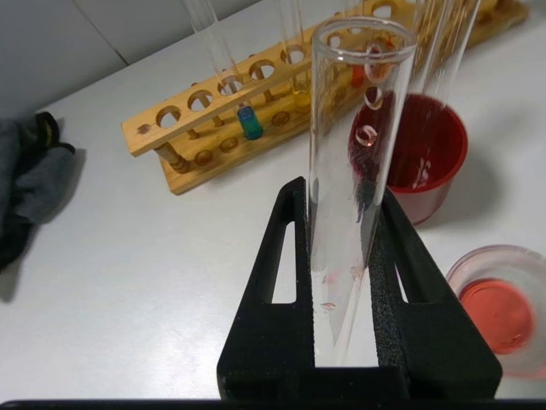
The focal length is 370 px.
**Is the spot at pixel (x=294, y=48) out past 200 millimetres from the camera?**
yes

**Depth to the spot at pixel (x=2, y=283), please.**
Estimated at 40.8 centimetres.

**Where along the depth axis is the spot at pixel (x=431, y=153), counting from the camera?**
The camera is 27.8 centimetres from the spot at pixel (x=431, y=153).

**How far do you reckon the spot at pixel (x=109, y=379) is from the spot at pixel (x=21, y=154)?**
My estimate is 26.4 centimetres.

